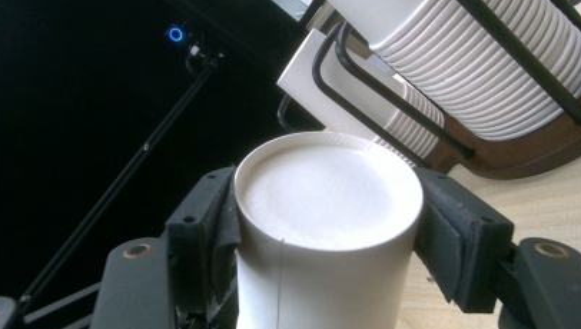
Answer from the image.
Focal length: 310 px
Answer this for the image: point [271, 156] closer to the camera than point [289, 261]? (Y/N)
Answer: N.
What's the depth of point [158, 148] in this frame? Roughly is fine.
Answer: The distance from the camera to point [158, 148] comes out to 113 cm.
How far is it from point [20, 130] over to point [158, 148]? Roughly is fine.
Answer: In the real scene, point [20, 130] and point [158, 148] are separated by 39 cm, point to point.
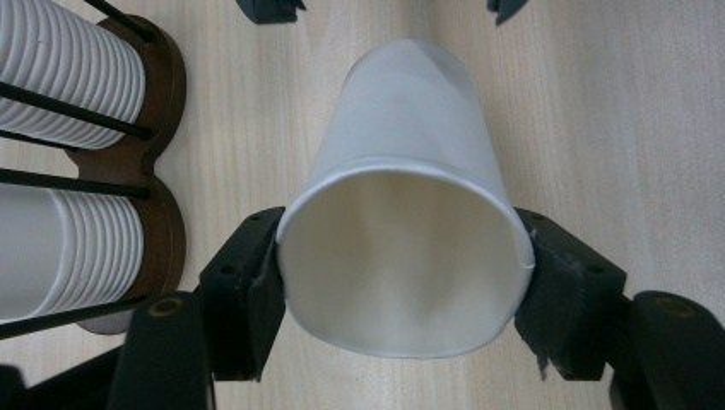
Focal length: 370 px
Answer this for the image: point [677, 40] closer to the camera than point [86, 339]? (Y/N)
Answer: Y.
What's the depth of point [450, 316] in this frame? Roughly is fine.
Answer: The distance from the camera to point [450, 316] comes out to 8 cm.
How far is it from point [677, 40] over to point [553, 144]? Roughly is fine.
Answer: In the real scene, point [677, 40] and point [553, 144] are separated by 6 cm, point to point.
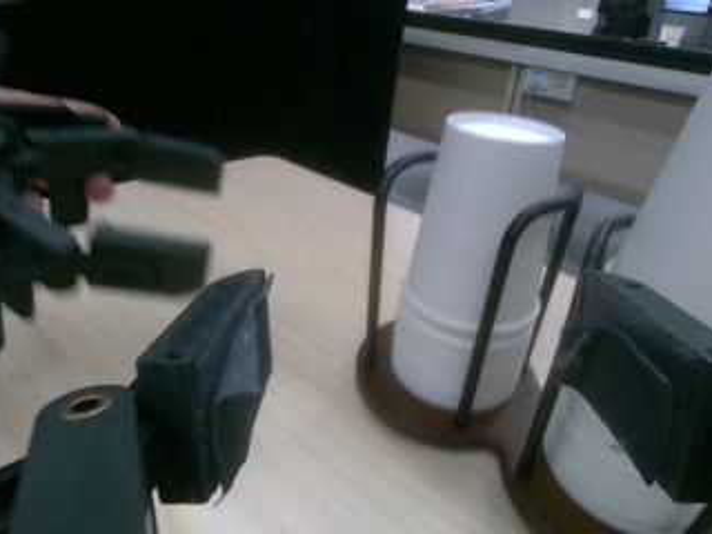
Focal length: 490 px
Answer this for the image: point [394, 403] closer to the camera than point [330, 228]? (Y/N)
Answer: Y.
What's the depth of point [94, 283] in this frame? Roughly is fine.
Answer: The distance from the camera to point [94, 283] comes out to 17 cm.
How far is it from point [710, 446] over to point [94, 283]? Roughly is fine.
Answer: In the real scene, point [710, 446] and point [94, 283] are separated by 18 cm, point to point.
